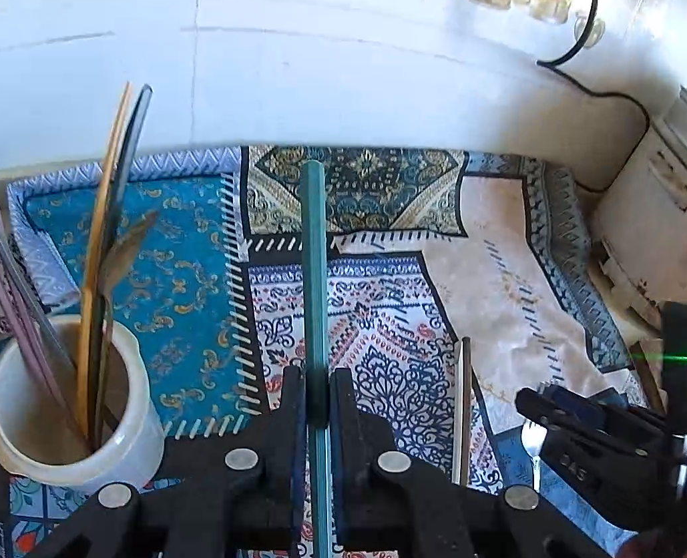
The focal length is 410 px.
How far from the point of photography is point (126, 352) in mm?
179

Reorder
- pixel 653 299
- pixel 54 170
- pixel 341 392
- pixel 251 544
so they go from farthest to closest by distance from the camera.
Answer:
pixel 653 299
pixel 54 170
pixel 341 392
pixel 251 544

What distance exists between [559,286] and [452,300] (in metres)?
0.162

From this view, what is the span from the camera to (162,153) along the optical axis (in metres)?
0.344

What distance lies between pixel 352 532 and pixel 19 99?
0.393 m

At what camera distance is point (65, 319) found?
0.587 ft

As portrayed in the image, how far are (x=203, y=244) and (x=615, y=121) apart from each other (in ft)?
1.722

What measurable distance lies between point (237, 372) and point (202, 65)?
0.247 m

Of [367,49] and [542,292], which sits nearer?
[367,49]

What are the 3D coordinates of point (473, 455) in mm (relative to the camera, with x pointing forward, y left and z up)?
(284, -101, -135)

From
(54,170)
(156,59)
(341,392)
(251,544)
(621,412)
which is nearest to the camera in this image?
(251,544)

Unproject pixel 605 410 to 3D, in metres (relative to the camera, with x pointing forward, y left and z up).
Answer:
(0.223, -0.176, -0.087)

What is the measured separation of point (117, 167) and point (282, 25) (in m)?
0.200

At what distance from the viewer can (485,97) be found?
14.81 inches

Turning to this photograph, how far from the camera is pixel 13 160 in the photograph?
28.9 centimetres

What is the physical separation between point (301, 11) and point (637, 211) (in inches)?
16.85

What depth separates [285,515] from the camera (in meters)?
0.066

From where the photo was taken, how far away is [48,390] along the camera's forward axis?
17.3 cm

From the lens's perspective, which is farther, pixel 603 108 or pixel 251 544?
pixel 603 108

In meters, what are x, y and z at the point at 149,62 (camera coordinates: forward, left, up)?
(0.273, 0.155, 0.177)

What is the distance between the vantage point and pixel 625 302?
0.438 meters

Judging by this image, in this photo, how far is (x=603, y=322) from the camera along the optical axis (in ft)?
1.365

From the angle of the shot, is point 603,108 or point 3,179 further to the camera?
point 603,108
